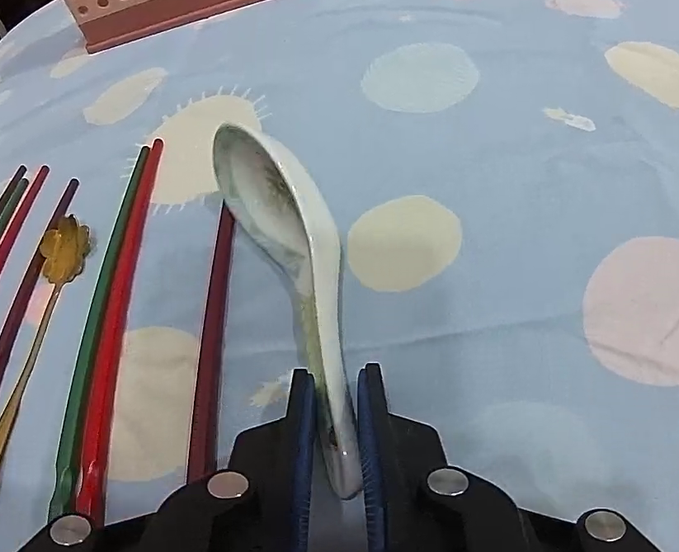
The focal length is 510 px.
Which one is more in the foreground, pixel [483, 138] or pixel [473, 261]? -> pixel [473, 261]
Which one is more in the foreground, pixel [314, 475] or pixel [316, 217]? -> pixel [314, 475]
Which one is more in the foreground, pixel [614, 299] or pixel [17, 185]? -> pixel [614, 299]
